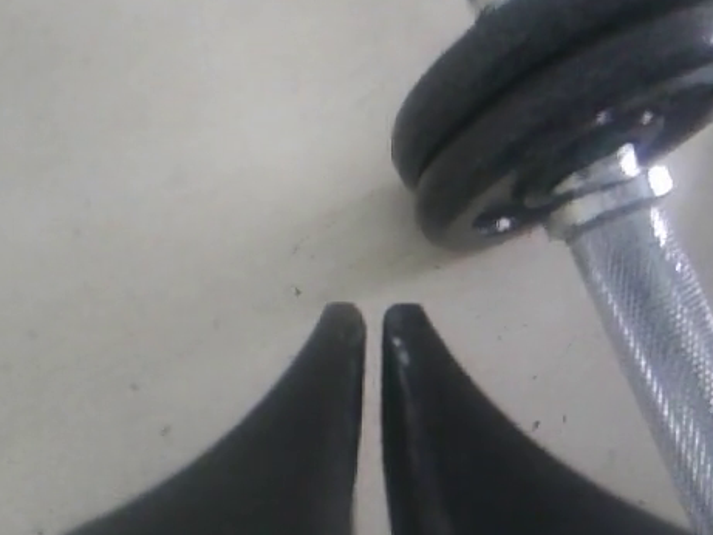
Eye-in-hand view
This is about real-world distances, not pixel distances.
* **the point at (559, 152) distance from the point at (184, 241):** 10.5 centimeters
* **distance camera to the point at (554, 404):** 22.8 centimeters
* **foreground pick, the point at (184, 241) vs the point at (559, 152):** the point at (559, 152)
* **the point at (450, 129) ↔ the point at (395, 173) distance:** 6.3 centimeters
* **greater camera distance (the point at (492, 345), the point at (450, 129)):** the point at (492, 345)
* **the point at (325, 113) camera range:** 23.0 centimeters
* **the point at (395, 173) z distance from camera:** 23.1 centimeters
* **line length the point at (554, 404) to the point at (492, 345):** 2.5 centimeters
